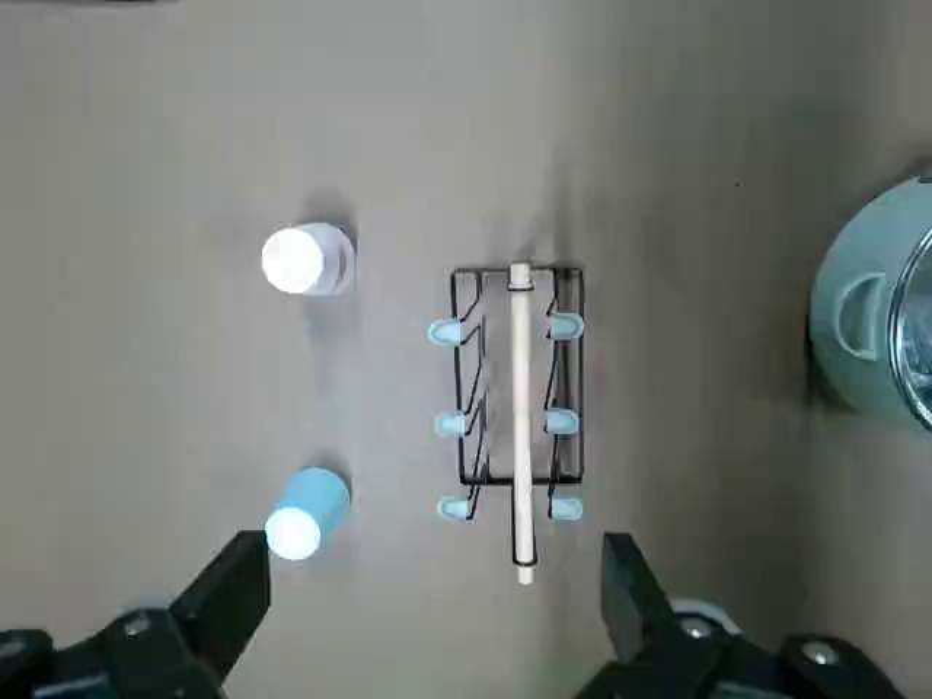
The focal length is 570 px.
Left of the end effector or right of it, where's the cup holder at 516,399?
right
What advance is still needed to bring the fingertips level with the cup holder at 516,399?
~260 millimeters
